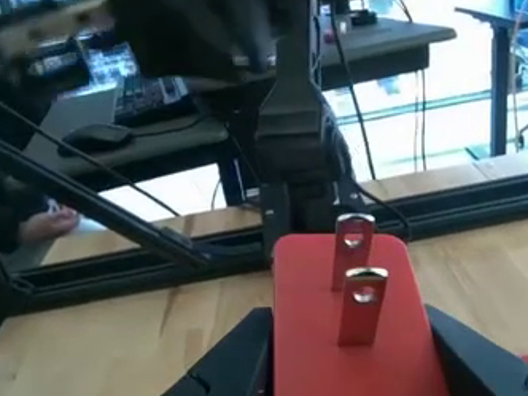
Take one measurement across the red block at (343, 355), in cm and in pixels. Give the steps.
Physical size ≈ 2.8 cm
Edges: (274, 357), (435, 353)
Apparent size = √((435 - 274)² + (357 - 353)²) = 161 px
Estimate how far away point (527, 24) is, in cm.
230.9
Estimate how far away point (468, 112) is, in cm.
315.7
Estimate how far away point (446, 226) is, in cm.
58.4
